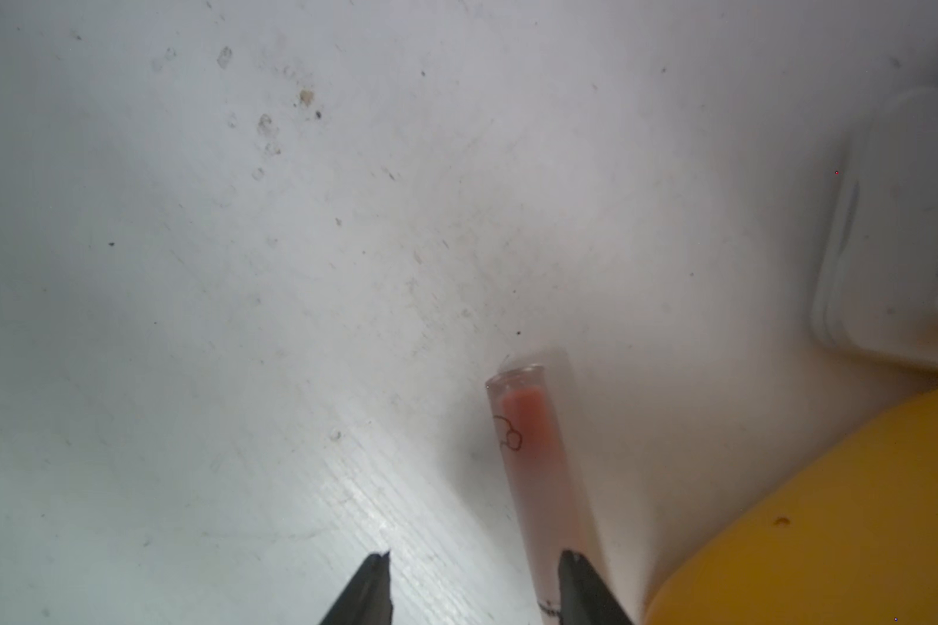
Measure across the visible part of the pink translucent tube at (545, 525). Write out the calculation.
True size: about 1.9 cm
Opposite edges: (521, 531), (580, 517)
Size in pixels = sqrt((580 - 521)^2 + (531 - 517)^2) = 61 px
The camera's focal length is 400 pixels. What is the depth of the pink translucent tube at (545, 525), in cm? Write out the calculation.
Depth = focal length * true size / size in pixels = 400 * 1.9 / 61 = 12.5 cm
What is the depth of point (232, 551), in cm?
13.1
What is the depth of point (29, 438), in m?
0.131
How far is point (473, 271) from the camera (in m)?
0.119
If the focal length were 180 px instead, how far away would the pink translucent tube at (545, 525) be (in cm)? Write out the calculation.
Depth = focal length * true size / size in pixels = 180 * 1.9 / 61 = 5.6 cm
